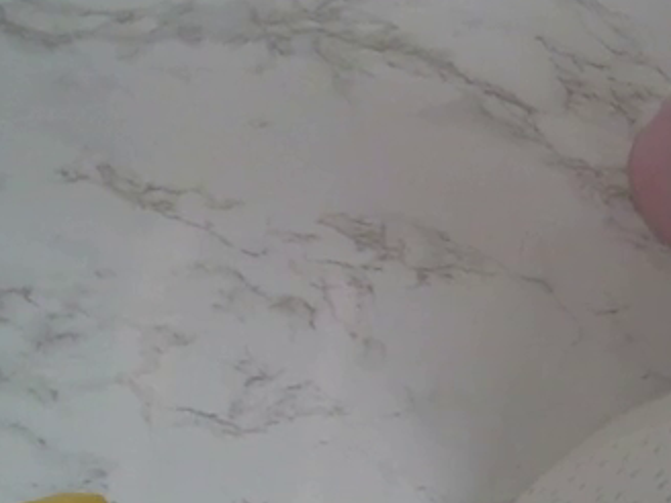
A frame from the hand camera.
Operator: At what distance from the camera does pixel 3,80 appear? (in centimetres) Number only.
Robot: 46.1
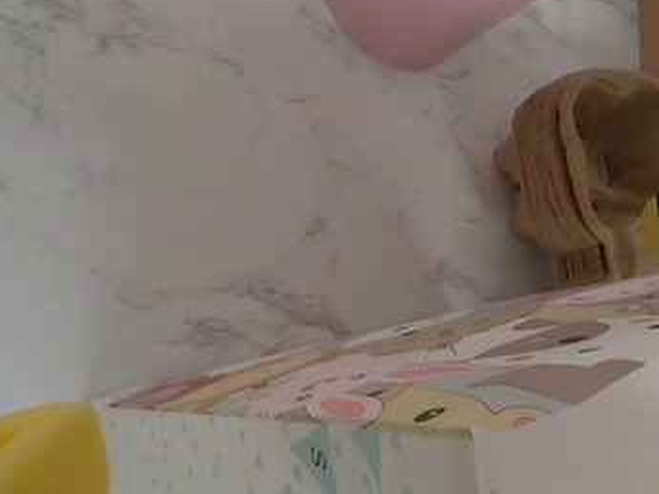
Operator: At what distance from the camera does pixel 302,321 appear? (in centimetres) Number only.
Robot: 39.3
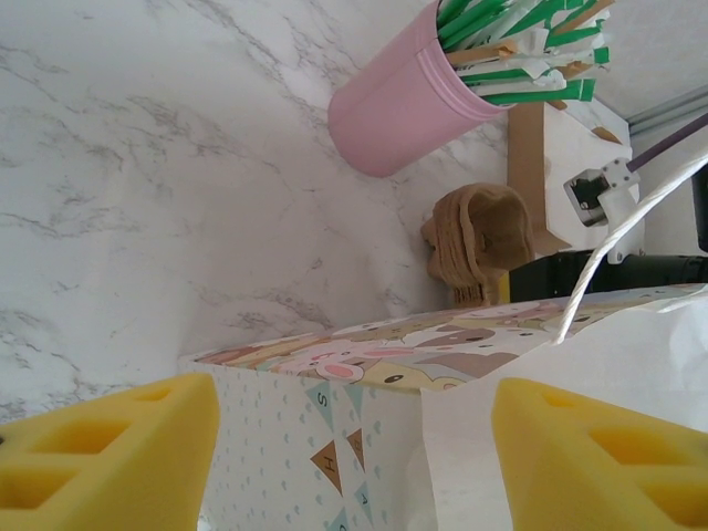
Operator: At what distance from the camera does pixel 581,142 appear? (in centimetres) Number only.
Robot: 62.4
